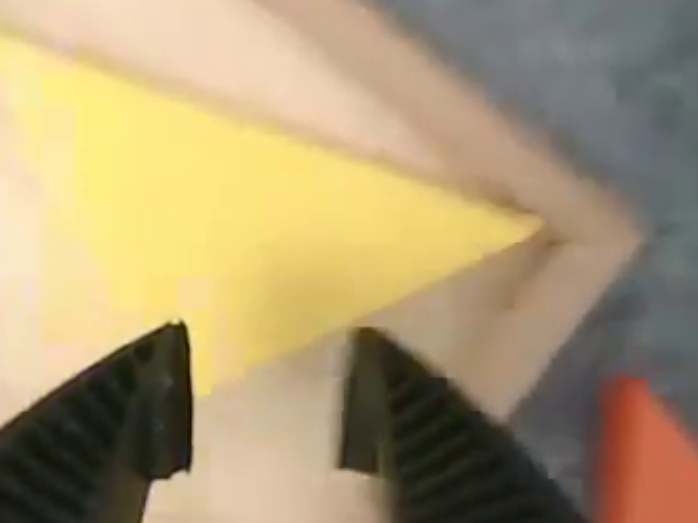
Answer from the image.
distance camera to the spot at pixel x=536, y=157 (metres): 0.167
the yellow triangle at x=203, y=230–the spot at pixel x=454, y=114 distance (metres): 0.047
distance camera to the yellow triangle at x=203, y=230 (metres): 0.162
distance camera to the spot at pixel x=530, y=332 (metres): 0.169
depth reading for the spot at pixel x=471, y=452 (metres): 0.106
Distance (the spot at pixel x=471, y=452, the spot at pixel x=245, y=163) (metres): 0.073
the spot at pixel x=245, y=163 observed depth (metres): 0.161
